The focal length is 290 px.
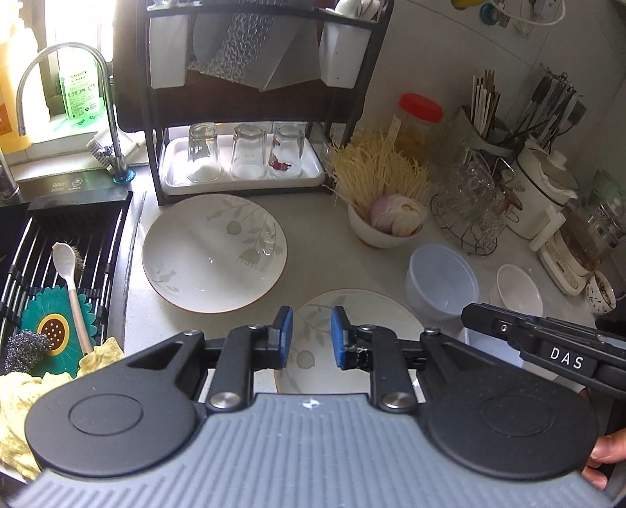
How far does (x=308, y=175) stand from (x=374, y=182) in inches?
5.50

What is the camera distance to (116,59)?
0.954 ft

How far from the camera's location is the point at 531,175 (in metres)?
0.491

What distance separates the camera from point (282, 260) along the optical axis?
354 mm

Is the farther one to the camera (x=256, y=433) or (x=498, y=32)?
(x=498, y=32)

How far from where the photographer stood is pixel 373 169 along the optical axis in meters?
0.388

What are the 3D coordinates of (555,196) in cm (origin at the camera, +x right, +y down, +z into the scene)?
(52.4, -10.6, 46.3)

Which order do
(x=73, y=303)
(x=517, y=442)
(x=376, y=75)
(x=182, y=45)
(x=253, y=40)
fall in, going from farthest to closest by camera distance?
(x=376, y=75) > (x=73, y=303) > (x=253, y=40) > (x=182, y=45) > (x=517, y=442)

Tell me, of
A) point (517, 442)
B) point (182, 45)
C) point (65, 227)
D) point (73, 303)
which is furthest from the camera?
point (65, 227)

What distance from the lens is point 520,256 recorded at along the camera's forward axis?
52.8 centimetres

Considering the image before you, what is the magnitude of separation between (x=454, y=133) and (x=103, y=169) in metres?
0.722

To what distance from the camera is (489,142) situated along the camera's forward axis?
53.3cm

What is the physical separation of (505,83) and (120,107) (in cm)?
81.9

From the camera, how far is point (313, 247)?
0.420 meters

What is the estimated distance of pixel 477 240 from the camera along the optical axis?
0.493m

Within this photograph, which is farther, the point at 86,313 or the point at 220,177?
the point at 220,177

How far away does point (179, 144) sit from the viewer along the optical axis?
0.480 m

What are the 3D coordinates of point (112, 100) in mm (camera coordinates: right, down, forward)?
(-302, -220, 325)

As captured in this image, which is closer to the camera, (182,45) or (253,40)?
(182,45)

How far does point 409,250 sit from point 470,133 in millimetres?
322

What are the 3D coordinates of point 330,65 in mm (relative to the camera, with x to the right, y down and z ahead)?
(23, -233, 328)

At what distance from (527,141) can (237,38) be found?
0.679 metres

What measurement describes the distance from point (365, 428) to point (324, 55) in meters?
0.392
